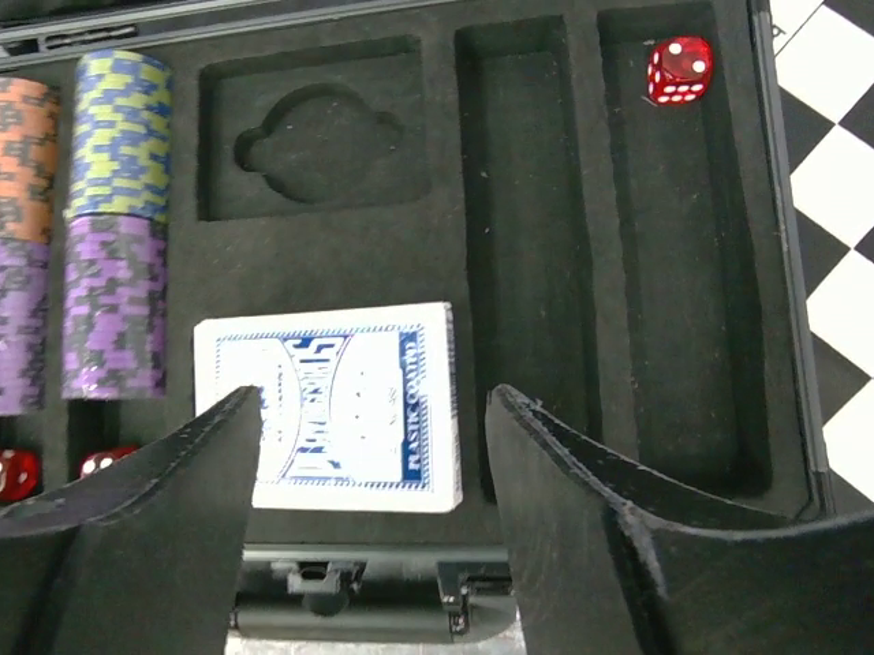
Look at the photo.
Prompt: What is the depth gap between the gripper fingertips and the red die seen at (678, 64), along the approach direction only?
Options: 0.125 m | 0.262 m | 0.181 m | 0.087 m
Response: 0.125 m

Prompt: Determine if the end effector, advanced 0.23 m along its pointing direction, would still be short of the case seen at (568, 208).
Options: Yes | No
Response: No

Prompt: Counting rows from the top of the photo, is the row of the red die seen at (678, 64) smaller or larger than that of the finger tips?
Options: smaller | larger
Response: smaller

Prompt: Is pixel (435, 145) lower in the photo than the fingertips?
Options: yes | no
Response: no

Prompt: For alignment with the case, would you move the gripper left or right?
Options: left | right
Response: right

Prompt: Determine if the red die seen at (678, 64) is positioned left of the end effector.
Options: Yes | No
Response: No

